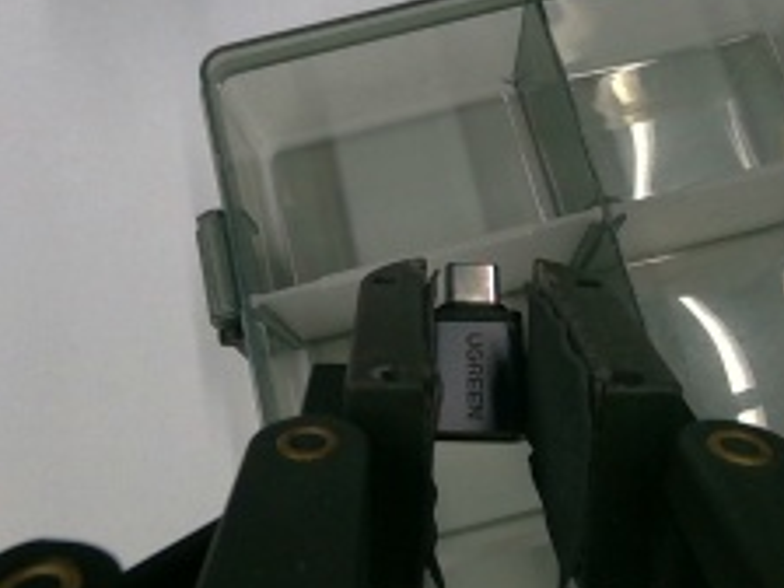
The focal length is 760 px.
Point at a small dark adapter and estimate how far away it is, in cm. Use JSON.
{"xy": [477, 327], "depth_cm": 9.2}
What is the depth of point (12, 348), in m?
0.176
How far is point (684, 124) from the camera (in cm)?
17.7
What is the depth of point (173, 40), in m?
0.194
